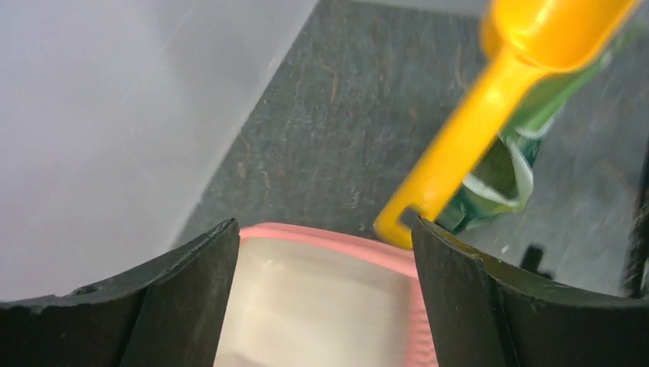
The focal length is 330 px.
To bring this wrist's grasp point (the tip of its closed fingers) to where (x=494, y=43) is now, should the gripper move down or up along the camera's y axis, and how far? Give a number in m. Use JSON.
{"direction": "up", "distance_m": 0.090}

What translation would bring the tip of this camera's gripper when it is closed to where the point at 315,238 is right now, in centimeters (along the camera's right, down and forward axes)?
(-1.7, 5.2, 28.3)

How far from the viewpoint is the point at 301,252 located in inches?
22.04

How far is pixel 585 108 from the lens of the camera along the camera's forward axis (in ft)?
1.85

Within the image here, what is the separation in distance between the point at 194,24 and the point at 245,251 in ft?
1.30

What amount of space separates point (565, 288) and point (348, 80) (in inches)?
26.55

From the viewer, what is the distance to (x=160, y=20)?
50.2cm

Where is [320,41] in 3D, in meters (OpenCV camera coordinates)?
(-0.022, -0.333, 0.768)

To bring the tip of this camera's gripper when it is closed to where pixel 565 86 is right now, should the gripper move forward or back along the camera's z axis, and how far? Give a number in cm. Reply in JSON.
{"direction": "forward", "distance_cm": 13.4}

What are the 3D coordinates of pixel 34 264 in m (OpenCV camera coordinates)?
(-0.408, 0.111, 0.451)

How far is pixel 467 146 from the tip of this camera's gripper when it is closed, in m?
0.08

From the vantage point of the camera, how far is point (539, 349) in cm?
6.1

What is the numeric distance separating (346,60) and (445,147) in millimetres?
622

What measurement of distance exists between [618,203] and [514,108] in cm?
48.8

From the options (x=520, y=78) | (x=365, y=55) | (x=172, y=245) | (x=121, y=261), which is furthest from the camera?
(x=365, y=55)

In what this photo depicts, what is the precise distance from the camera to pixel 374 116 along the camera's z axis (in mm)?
655

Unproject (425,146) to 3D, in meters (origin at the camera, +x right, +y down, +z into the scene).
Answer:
(0.176, -0.069, 0.605)

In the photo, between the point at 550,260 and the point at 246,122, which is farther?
the point at 246,122

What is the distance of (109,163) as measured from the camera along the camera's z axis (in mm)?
500

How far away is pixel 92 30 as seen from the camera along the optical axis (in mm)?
428

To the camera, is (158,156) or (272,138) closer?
(158,156)

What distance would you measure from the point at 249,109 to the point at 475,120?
641 mm

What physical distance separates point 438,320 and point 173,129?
1.913 ft

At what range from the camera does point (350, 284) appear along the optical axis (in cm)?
53.5

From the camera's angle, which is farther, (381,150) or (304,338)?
(381,150)

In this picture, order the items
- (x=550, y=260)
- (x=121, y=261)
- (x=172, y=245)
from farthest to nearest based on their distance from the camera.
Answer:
1. (x=172, y=245)
2. (x=121, y=261)
3. (x=550, y=260)

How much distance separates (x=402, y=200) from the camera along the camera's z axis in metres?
0.16
